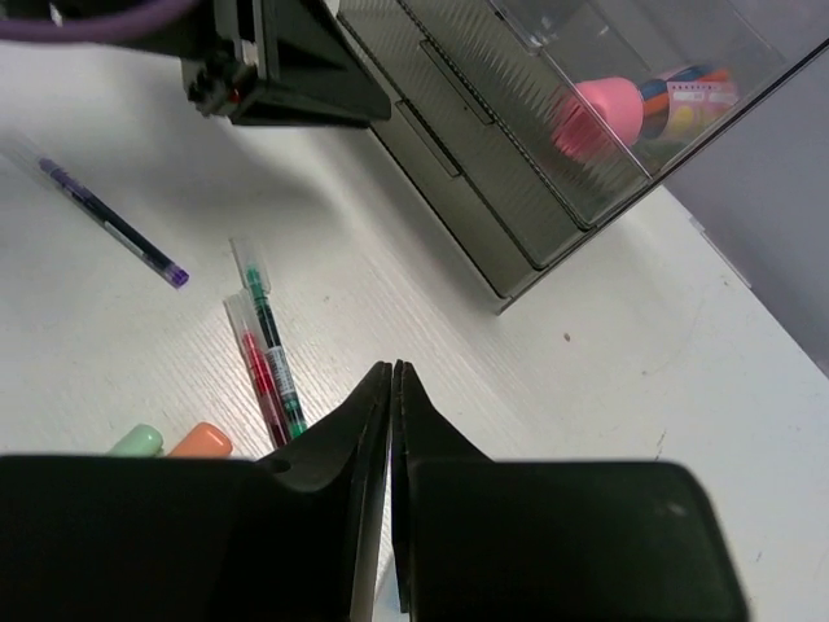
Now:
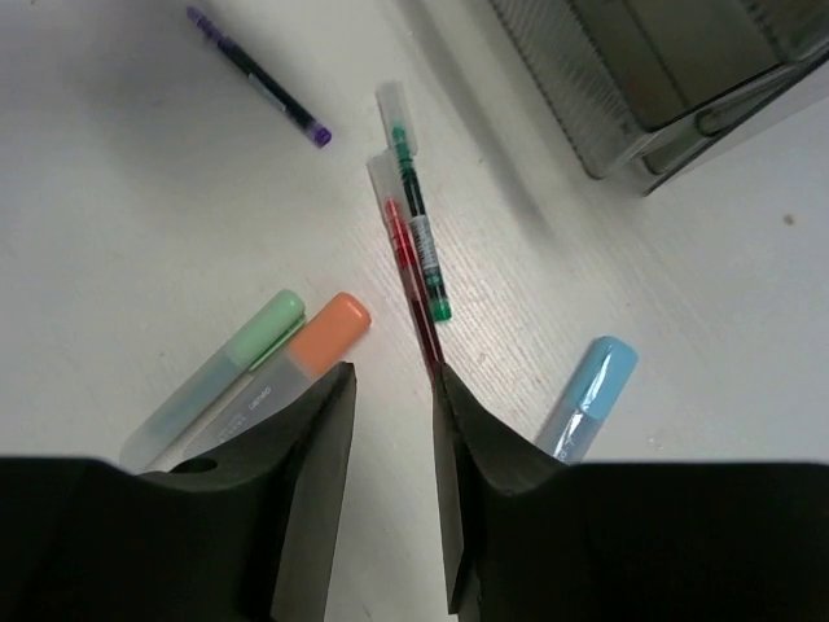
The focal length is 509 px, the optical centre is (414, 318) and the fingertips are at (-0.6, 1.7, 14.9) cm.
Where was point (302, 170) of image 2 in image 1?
[159, 308]
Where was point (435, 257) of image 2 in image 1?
[292, 383]
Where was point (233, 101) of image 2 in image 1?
[89, 246]
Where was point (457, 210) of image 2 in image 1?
[309, 341]
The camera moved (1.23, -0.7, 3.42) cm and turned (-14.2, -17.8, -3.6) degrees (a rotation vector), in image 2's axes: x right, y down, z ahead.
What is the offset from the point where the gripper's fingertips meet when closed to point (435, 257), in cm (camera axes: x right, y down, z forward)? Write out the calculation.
In image 1: (292, 383)
Lens distortion: small
With the camera's turn undone = (292, 383) rotated by (14.2, 17.8, 3.6) degrees = (453, 253)
Parallax in x = 453 - 435 = 18 px
Pixels from centre = 453 - 414 = 39 px
Depth = (focal length · move right - pixels from centre · move ahead) / parallax = (509 · 1.23 - 39 · 3.42) / 18 = (626.07 - 133.38) / 18 = 492.69 / 18 = 27.4 cm
Right of the camera = (x - centre x) · depth / focal length = (435 - 414) · 27.4 / 509 = 1.1 cm
Down from the camera = (y - centre y) · depth / focal length = (257 - 318) · 27.4 / 509 = -3.3 cm
Offset = (right, down, depth) - fingertips = (1.1, -3.3, 27.4) - (-0.6, 1.7, 14.9) = (1.7, -5.0, 12.5) cm
Between the fingers? no
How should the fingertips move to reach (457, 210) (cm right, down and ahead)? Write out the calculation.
In image 1: (309, 341)
Lens distortion: small
With the camera's turn undone = (309, 341) rotated by (14.2, 17.8, 3.6) degrees = (472, 211)
Parallax in x = 472 - 457 = 15 px
Pixels from centre = 472 - 414 = 58 px
Depth = (focal length · move right - pixels from centre · move ahead) / parallax = (509 · 1.23 - 58 · 3.42) / 15 = (626.07 - 198.36) / 15 = 427.71 / 15 = 28.5 cm
Right of the camera = (x - centre x) · depth / focal length = (457 - 414) · 28.5 / 509 = 2.4 cm
Down from the camera = (y - centre y) · depth / focal length = (210 - 318) · 28.5 / 509 = -6.0 cm
Offset = (right, down, depth) - fingertips = (2.4, -6.0, 28.5) - (-0.6, 1.7, 14.9) = (3.0, -7.7, 13.6) cm
Between the fingers? no
